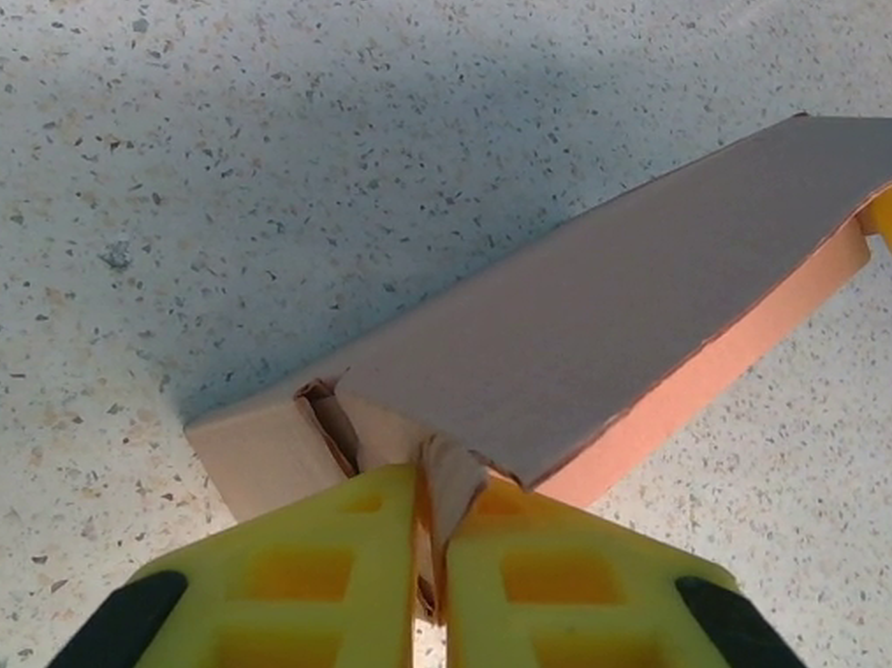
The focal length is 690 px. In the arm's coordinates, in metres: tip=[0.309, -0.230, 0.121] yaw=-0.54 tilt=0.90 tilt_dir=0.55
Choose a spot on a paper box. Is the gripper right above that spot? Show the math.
Paper box: pixel (614, 289)
Where the gripper would land: (268, 486)
Error right in the image ≈ 0.035 m
Error up in the image ≈ 0.034 m
Image right, in the arm's axes = (cos(yaw), sin(yaw)) = (cos(-0.54), sin(-0.54)) = (0.858, -0.514)
Image up, in the arm's axes = (-sin(yaw), cos(yaw)) = (0.514, 0.858)
Move = error right × image right + error up × image up = 0.035 × (0.858, -0.514) + 0.034 × (0.514, 0.858) = (0.048, 0.011) m
Target = tip + move = (0.309, -0.230) + (0.048, 0.011) = (0.357, -0.219) m
Length of the move = √(0.048² + 0.011²) = 0.049 m
Lined up (within 0.02 m)? 0.049 ≥ 0.02, so no
